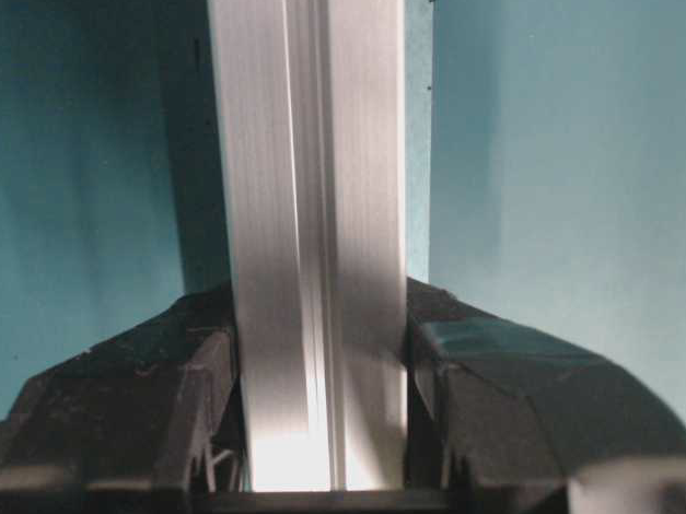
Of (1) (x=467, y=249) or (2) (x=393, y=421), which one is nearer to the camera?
(2) (x=393, y=421)

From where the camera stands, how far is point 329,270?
0.385ft

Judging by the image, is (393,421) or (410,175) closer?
(393,421)

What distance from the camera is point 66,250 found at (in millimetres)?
176

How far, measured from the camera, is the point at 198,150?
0.544ft

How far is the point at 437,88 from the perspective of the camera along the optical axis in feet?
0.551

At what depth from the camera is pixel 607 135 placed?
0.564ft

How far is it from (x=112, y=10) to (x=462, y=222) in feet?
0.322

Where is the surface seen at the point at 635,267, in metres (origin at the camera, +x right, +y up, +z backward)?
(0.076, -0.003, -0.182)

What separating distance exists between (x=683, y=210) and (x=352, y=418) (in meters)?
0.109

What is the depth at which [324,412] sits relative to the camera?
0.126m

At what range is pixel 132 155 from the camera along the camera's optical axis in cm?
16.8

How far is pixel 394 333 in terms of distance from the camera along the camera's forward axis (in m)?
0.118

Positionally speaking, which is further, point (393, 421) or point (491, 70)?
point (491, 70)

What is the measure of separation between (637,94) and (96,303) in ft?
0.475

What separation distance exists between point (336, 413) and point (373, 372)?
1.1 cm

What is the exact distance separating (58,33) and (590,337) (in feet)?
0.504

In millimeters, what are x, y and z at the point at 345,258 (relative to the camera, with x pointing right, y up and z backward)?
(0, 0, -114)

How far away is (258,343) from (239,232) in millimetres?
19

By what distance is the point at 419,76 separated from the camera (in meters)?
0.167

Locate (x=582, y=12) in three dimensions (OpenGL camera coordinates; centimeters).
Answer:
(5.6, 5.8, -16.4)
